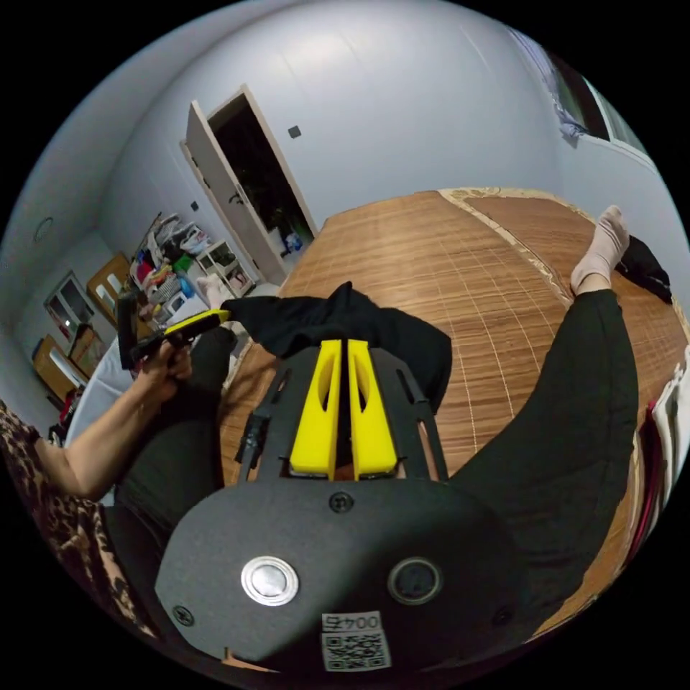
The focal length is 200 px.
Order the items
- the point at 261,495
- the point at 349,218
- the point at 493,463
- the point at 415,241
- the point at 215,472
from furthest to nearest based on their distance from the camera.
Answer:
the point at 349,218 > the point at 415,241 > the point at 215,472 > the point at 493,463 > the point at 261,495

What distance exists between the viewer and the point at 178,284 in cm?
220.3

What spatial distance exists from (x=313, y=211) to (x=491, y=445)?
8.666 feet

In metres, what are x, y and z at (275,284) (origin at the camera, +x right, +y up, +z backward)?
(-1.077, 0.988, -2.794)

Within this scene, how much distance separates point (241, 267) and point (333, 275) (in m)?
2.705

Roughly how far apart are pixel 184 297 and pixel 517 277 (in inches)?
136.37

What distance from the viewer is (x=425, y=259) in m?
0.614

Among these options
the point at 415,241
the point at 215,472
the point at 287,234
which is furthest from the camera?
the point at 287,234

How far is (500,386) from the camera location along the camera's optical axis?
0.973 feet

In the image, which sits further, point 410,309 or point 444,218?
point 444,218

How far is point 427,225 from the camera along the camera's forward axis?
0.792 meters

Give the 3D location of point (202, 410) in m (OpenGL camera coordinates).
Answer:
(-0.399, -0.163, -0.451)

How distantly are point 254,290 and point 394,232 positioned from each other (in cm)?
279.5

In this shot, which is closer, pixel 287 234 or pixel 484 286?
pixel 484 286

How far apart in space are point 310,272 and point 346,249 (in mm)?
208

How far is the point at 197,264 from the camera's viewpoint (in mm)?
2335

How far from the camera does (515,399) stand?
27.2cm

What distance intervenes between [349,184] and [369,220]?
1.129 meters

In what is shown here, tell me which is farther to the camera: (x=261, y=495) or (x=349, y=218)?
(x=349, y=218)

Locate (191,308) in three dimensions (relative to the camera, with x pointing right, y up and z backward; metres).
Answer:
(-2.304, 0.625, -2.397)

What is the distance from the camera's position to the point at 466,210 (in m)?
0.795

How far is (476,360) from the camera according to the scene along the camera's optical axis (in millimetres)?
345

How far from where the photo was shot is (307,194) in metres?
1.891
